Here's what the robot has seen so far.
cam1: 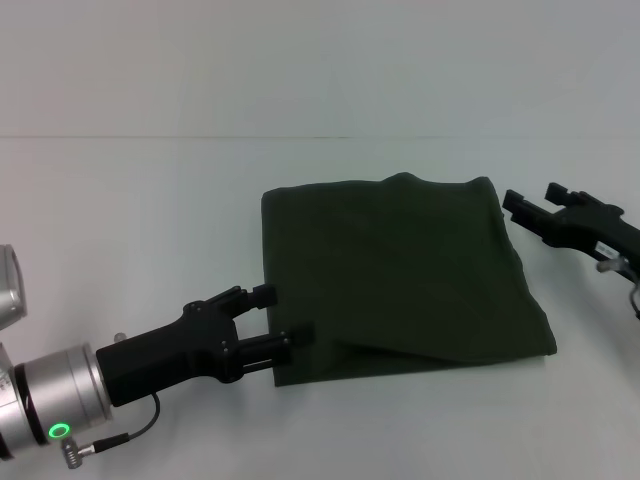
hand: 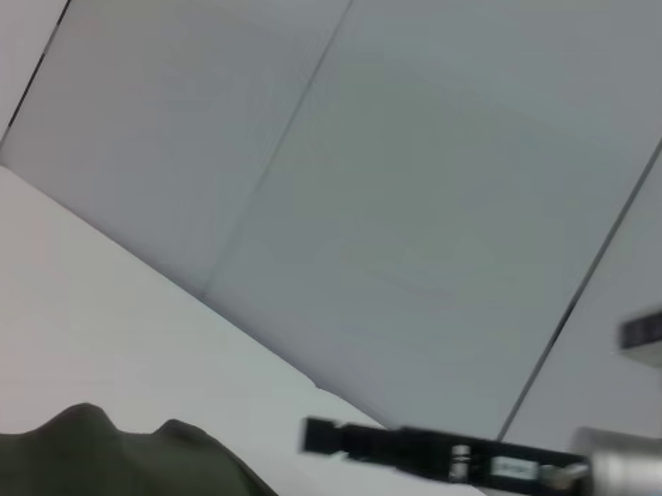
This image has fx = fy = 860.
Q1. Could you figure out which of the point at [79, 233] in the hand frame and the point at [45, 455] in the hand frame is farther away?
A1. point at [79, 233] in the hand frame

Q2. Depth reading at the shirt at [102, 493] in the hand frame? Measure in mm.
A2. 450

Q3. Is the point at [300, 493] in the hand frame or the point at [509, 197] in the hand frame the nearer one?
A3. point at [300, 493] in the hand frame

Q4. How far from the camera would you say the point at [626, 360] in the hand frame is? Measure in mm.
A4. 806

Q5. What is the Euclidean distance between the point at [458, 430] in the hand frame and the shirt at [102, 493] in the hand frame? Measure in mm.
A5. 484

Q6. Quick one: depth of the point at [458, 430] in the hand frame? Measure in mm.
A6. 863

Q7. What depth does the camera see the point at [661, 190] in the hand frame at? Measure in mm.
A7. 815

